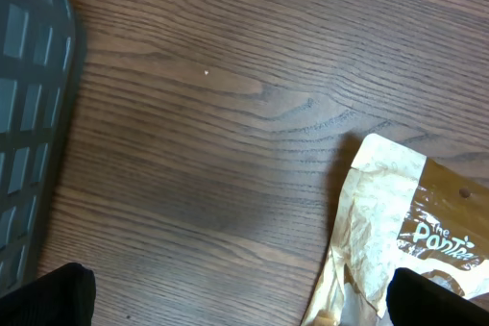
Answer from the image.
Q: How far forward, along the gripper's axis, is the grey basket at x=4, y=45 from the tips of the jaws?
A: 7.5 cm
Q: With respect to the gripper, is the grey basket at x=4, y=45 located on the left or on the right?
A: left
